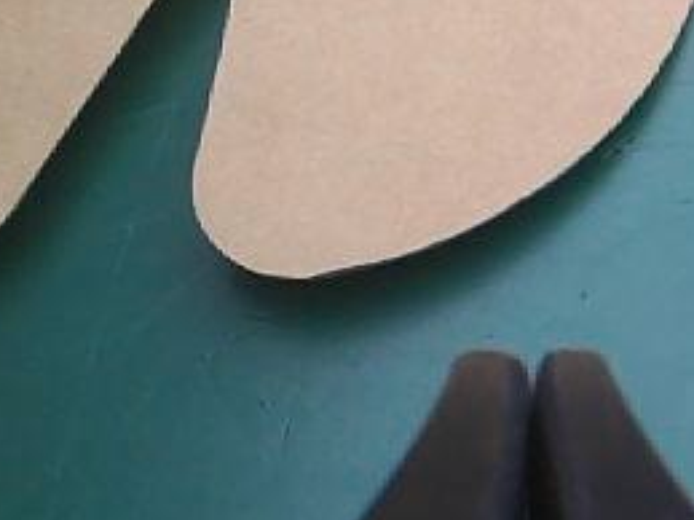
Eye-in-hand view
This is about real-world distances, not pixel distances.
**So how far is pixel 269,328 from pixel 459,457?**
Approximately 147 millimeters

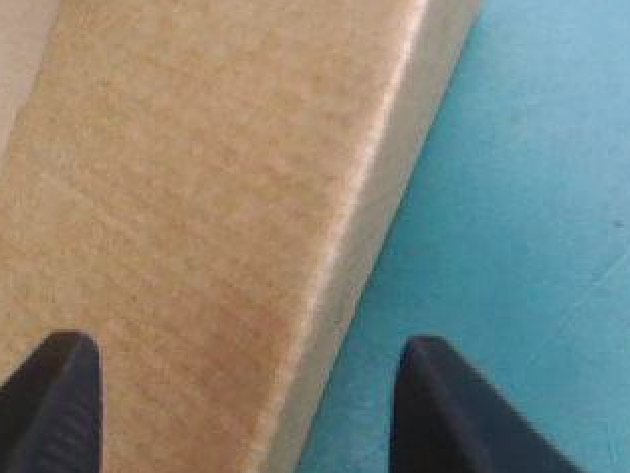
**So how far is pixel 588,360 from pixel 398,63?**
Approximately 108 millimeters

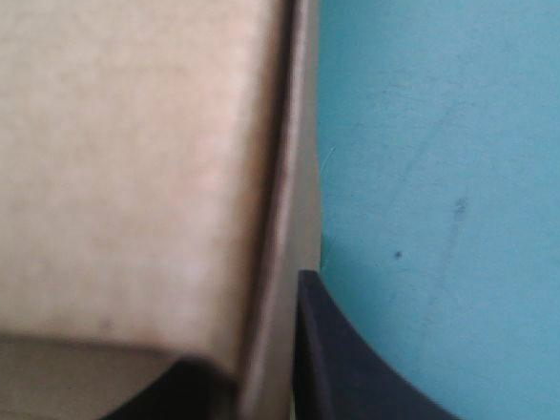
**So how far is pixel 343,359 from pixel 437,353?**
Approximately 129 millimeters

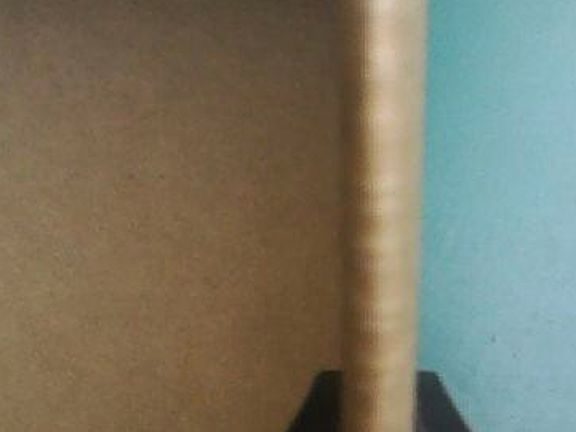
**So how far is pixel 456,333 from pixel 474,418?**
Approximately 33 millimeters

